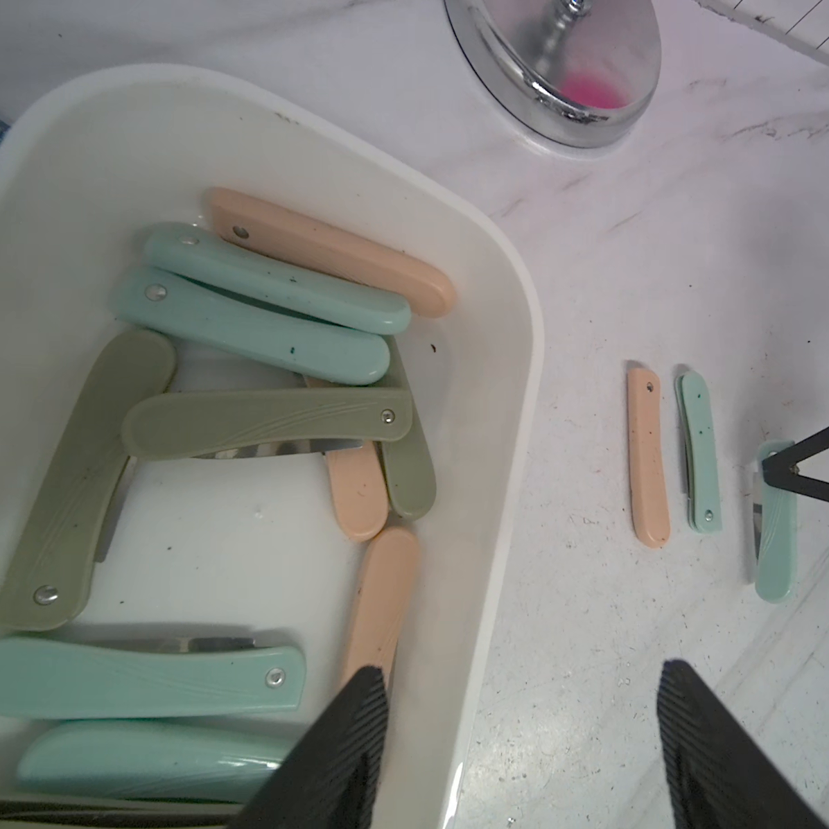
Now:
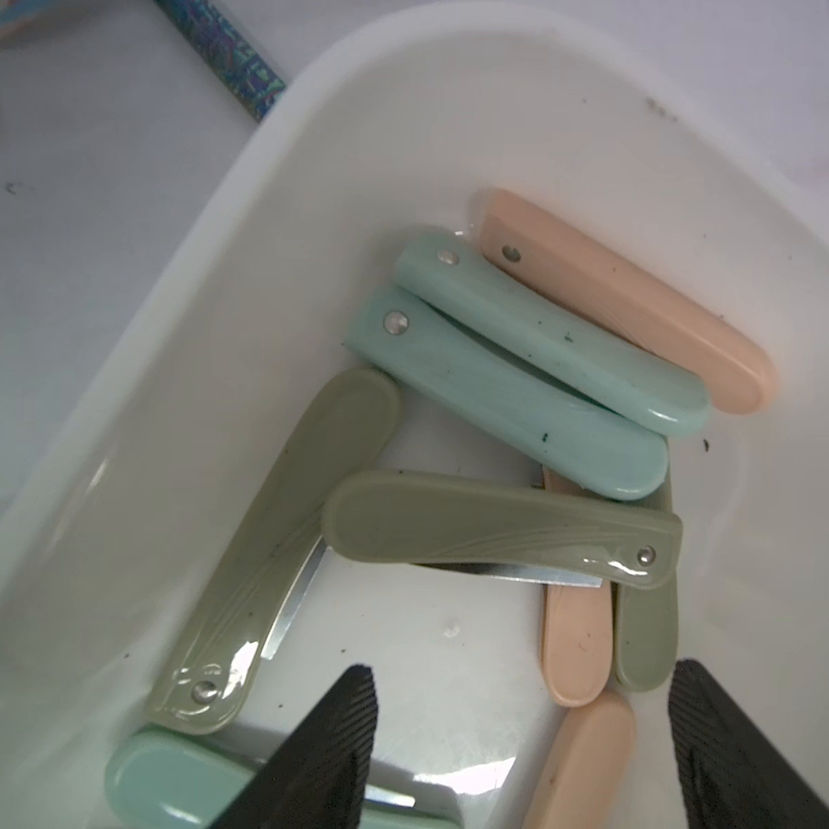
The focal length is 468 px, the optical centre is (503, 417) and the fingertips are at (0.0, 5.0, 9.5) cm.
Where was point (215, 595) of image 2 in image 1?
[39, 517]
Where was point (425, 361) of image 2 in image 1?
[186, 316]
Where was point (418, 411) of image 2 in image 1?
[190, 353]
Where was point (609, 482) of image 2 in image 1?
[349, 373]
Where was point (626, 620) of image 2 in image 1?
[391, 470]
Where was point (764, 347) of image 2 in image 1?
[437, 267]
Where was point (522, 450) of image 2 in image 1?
[279, 365]
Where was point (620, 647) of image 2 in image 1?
[391, 489]
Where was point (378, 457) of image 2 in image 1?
[162, 390]
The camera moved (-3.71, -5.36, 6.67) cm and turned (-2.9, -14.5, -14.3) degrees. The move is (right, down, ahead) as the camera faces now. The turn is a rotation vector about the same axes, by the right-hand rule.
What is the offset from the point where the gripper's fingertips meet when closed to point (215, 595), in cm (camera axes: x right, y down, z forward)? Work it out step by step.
In image 1: (39, 517)
Lens distortion: small
Corrected for the turn = (39, 517) rotated by (2.9, 14.5, 14.3) degrees = (225, 394)
Shift in y = 394 − 595 = -201 px
Pixels from centre = 394 − 417 = -23 px
Depth = (focal length × move down − pixels from centre × move ahead) ÷ shift = (468 × (-5.36) − (-23) × 6.67) ÷ (-201) = (-2508.48 − (-153.41)) ÷ (-201) = -2355.07 ÷ (-201) = 11.7 cm
Right of the camera ≈ -7.3 cm
Down from the camera ≈ 4.2 cm
Offset = (right, down, depth) − fingertips = (-7.3, 4.2, 11.7) − (0.0, 5.0, 9.5) = (-7.3, -0.8, 2.2) cm
Between the fingers? no
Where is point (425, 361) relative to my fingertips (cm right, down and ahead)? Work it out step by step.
In image 1: (186, 316)
Lens distortion: small
Corrected for the turn = (186, 316) rotated by (2.9, 14.5, 14.3) degrees = (364, 250)
Shift in y = 250 − 361 = -111 px
Pixels from centre = 250 − 417 = -167 px
Depth = (focal length × move down − pixels from centre × move ahead) ÷ shift = (468 × (-5.36) − (-167) × 6.67) ÷ (-111) = (-2508.48 − (-1113.89)) ÷ (-111) = -1394.59 ÷ (-111) = 12.6 cm
Right of the camera = (x − centre x) × depth ÷ focal length = (425 − 503) × 12.6 ÷ 468 = -2.1 cm
Down from the camera = (y − centre y) × depth ÷ focal length = (361 − 417) × 12.6 ÷ 468 = -1.5 cm
Offset = (right, down, depth) − fingertips = (-2.1, -1.5, 12.6) − (0.0, 5.0, 9.5) = (-2.1, -6.5, 3.1) cm
Between the fingers? no
